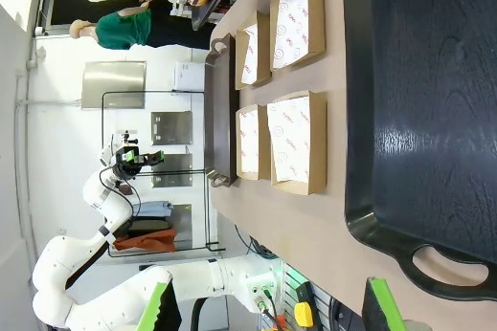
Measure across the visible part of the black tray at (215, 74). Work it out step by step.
Actual size ≈ 41.1 cm
Edges: (221, 38), (221, 185)
Size in pixels = 185 − 38 = 147 px
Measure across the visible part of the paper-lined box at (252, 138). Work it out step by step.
Actual size ≈ 14.6 cm
Edges: (252, 105), (254, 179)
Size in pixels = √((254 − 252)² + (179 − 105)²) = 74 px
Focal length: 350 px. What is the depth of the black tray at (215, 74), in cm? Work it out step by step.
Distance = focal length × actual size / size in pixels = 350 × 41.1 / 147 = 97.9 cm
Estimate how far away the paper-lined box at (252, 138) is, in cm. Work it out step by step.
Distance = focal length × actual size / size in pixels = 350 × 14.6 / 74 = 69.1 cm
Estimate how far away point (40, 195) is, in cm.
352.0
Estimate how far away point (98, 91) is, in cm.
357.0
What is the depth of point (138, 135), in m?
3.825
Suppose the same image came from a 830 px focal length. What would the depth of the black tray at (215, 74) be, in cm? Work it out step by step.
Distance = focal length × actual size / size in pixels = 830 × 41.1 / 147 = 232.1 cm
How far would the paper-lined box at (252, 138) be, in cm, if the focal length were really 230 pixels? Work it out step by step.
Distance = focal length × actual size / size in pixels = 230 × 14.6 / 74 = 45.4 cm
